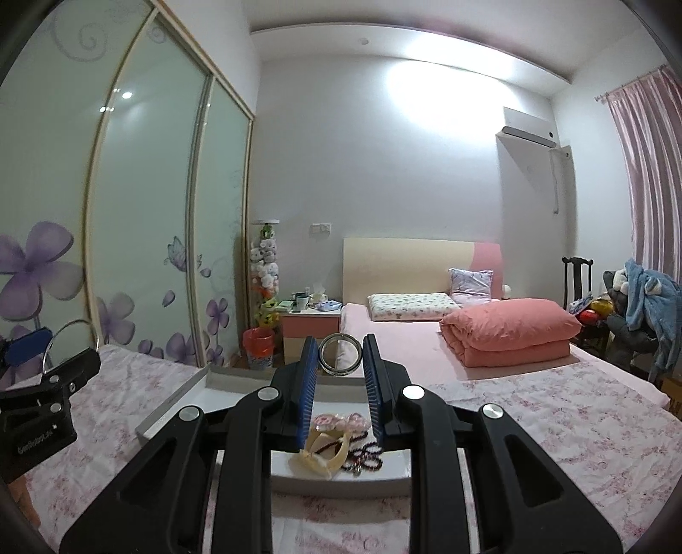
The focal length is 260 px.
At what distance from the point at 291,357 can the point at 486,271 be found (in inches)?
71.93

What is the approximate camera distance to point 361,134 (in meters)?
2.158

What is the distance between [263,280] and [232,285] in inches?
10.56

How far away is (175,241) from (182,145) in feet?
1.924

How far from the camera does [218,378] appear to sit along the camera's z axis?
0.382 meters

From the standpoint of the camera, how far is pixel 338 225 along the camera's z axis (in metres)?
2.246

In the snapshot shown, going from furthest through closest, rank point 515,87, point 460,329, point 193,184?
point 515,87 > point 193,184 > point 460,329

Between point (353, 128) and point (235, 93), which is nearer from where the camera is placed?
point (235, 93)

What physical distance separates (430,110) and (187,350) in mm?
2864

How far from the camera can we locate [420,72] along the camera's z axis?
2.052 m

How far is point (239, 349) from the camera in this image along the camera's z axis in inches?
84.11

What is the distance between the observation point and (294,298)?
225.0 centimetres

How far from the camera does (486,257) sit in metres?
2.131

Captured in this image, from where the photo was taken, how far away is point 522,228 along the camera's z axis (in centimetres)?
215.6

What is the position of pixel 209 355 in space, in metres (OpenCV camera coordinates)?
(-0.911, 0.546, 1.612)

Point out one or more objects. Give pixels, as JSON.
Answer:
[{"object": "wider silver band", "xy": [339, 356]}, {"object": "cream bangle", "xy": [317, 460]}, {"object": "dark beaded string", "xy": [366, 454]}]

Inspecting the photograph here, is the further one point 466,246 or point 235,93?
point 466,246

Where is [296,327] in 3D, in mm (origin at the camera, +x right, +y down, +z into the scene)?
(-345, 387, 1979)
